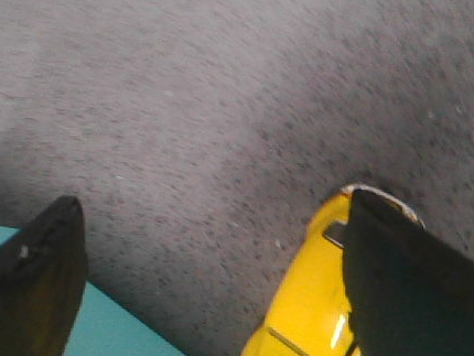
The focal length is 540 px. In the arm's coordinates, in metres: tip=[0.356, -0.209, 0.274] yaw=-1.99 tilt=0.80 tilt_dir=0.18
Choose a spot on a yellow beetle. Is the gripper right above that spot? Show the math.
Yellow beetle: pixel (302, 346)
Spot straight below the gripper: (365, 264)
Offset right in the picture ≈ -0.016 m
Offset up in the picture ≈ -0.030 m
Picture right, in the arm's axes = (cos(yaw), sin(yaw)) = (cos(-1.99), sin(-1.99)) = (-0.407, -0.913)
Picture up, in the arm's axes = (-sin(yaw), cos(yaw)) = (0.913, -0.407)
Move = offset right × picture right + offset up × picture up = -0.016 × (-0.407, -0.913) + (-0.030) × (0.913, -0.407) = (-0.021, 0.027) m
Target = tip + move = (0.356, -0.209) + (-0.021, 0.027) = (0.335, -0.182) m
Length of the move = √((-0.021)² + 0.027²) = 0.034 m
Lined up (within 0.02 m)? 0.034 ≥ 0.02, so no
